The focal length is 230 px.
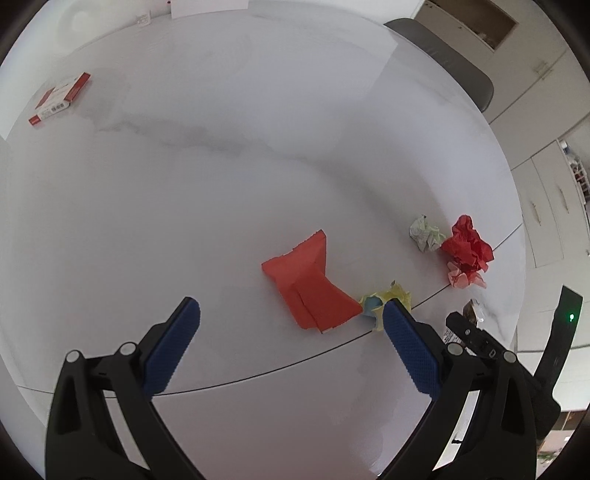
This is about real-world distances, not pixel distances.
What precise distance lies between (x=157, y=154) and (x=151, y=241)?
93 mm

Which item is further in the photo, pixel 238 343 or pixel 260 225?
pixel 260 225

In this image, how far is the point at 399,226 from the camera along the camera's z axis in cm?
22.2

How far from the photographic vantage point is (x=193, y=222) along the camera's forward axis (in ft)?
0.595

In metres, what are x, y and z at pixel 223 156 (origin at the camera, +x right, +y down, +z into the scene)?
(-0.066, -0.081, 0.203)

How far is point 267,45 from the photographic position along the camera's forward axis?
277 millimetres

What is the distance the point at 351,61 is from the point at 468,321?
1.405ft

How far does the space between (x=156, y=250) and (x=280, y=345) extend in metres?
0.130

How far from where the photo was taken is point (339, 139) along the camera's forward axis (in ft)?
0.778

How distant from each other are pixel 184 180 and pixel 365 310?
0.653 ft

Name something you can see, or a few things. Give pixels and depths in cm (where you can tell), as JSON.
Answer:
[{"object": "crumpled red paper", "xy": [467, 246], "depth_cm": 18.5}, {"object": "pink paper", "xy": [464, 278], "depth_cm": 19.9}, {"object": "green-white paper ball", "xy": [424, 233], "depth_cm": 20.1}, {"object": "grey chair", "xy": [446, 52]}, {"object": "yellow-green crumpled paper", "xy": [387, 295]}, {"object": "flat orange-red folded paper", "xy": [308, 283], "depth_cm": 15.9}]

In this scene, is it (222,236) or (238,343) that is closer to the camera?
(238,343)

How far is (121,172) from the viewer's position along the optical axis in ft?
0.584

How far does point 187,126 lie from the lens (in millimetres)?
206

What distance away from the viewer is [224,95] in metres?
0.226

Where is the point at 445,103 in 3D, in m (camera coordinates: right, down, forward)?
(0.342, -0.302, 0.347)

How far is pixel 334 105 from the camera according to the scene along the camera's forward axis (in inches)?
10.02
